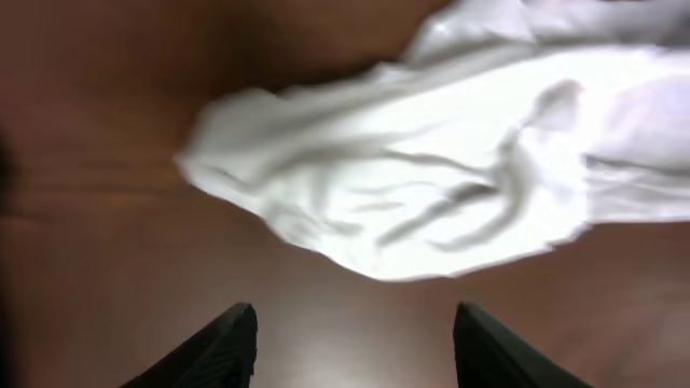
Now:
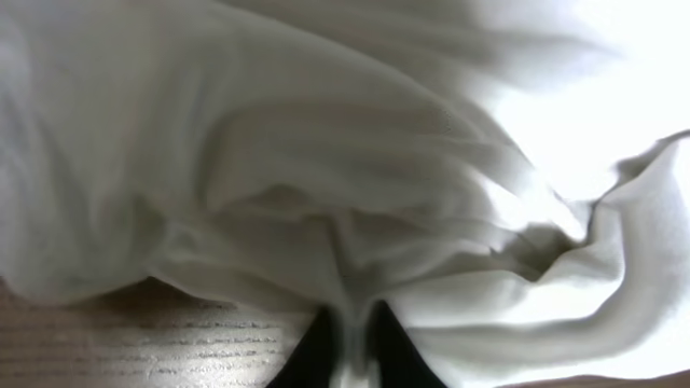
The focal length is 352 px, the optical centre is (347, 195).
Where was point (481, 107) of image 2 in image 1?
[436, 155]
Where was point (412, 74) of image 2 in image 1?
[403, 155]
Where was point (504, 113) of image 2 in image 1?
[447, 154]
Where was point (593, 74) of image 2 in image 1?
[480, 122]
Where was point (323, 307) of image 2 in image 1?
on the gripper
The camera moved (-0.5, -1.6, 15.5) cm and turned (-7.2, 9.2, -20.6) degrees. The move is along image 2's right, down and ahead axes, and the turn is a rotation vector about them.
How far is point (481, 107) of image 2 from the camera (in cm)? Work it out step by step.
In image 1: (436, 155)
Lens distortion: small
With the camera's turn undone = (436, 155) rotated by (7.2, -9.2, 20.6) degrees = (396, 136)
Parallax in x = 396 - 481 = -85 px
Pixels from centre = 396 - 347 = 49 px
Depth = (focal length * move right - pixels from centre * move ahead) / parallax = (352 * (-0.5) - 49 * 15.5) / (-85) = (-176 - 759.5) / (-85) = -935.5 / (-85) = 11.0 cm
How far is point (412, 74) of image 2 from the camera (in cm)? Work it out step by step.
In image 1: (403, 155)
Lens distortion: small
With the camera's turn undone = (403, 155) rotated by (7.2, -9.2, 20.6) degrees = (366, 124)
Parallax in y = 124 - 74 = 50 px
Pixels from centre = 124 - 195 = -71 px
Depth = (focal length * move down - pixels from centre * move ahead) / parallax = (352 * (-1.6) - (-71) * 15.5) / 50 = (-563.2 - (-1100.5)) / 50 = 537.3 / 50 = 10.7 cm
